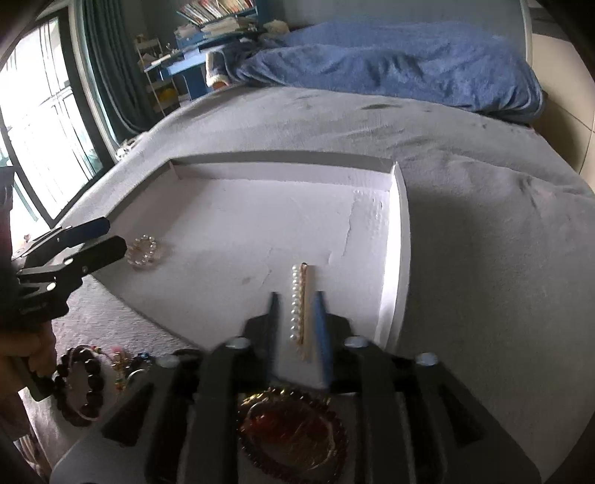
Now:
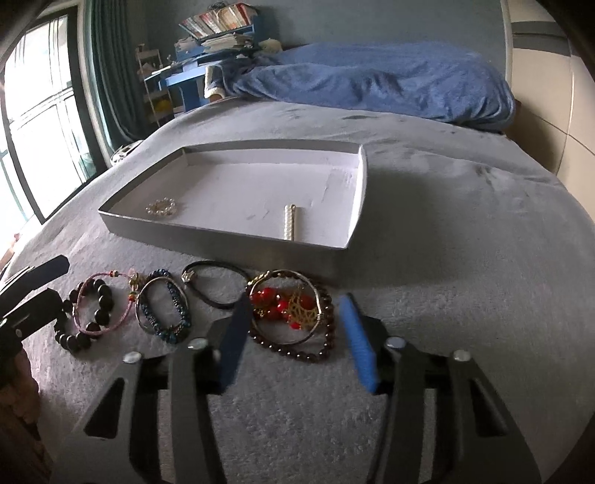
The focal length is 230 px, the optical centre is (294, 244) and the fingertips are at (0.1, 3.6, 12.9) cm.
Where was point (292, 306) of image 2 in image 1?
[298, 439]
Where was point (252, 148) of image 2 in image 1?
[253, 161]
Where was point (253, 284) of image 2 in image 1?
[251, 404]
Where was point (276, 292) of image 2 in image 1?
[278, 420]
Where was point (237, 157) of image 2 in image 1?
[235, 171]
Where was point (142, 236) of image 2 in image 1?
[122, 295]
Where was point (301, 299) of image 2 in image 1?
[309, 432]
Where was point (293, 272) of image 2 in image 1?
[302, 394]
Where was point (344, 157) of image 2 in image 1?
[372, 176]
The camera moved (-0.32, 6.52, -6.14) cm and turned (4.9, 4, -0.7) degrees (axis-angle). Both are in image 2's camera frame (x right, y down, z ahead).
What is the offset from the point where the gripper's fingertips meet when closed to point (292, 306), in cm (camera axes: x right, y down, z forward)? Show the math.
In image 1: (298, 439)
Lens distortion: too large to triangulate
Estimated depth ≈ 13.6 cm
Right of the camera = (x − centre x) × depth / focal length = (292 − 294) × 13.6 / 230 = -0.1 cm
Down from the camera = (y − centre y) × depth / focal length = (306 − 244) × 13.6 / 230 = 3.7 cm
From the fingertips = (right, down, depth) − fingertips = (-0.1, 3.7, 13.6) − (0.1, 3.6, 12.9) = (-0.2, 0.1, 0.7) cm
Between the fingers? maybe
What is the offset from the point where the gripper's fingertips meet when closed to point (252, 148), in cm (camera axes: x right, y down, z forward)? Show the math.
In image 1: (253, 161)
Lens distortion: too large to triangulate
Estimated depth ≈ 30.3 cm
Right of the camera ≈ -6.0 cm
Down from the camera ≈ -13.6 cm
From the fingertips = (right, down, depth) − fingertips = (-6.0, -13.6, 30.3) − (0.1, 3.6, 12.9) = (-6.1, -17.2, 17.4) cm
Between the fingers? no
